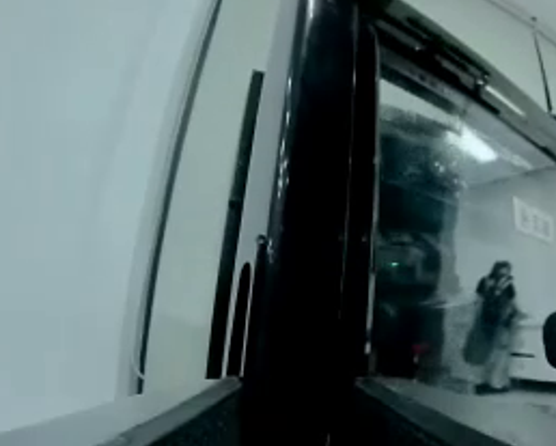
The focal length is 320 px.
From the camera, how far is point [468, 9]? about 136.9 cm
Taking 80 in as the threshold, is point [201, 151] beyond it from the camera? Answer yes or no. no
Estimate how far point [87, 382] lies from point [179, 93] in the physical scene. about 74.2 cm
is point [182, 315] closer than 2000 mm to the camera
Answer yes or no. yes
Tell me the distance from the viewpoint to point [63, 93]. about 68.2 cm
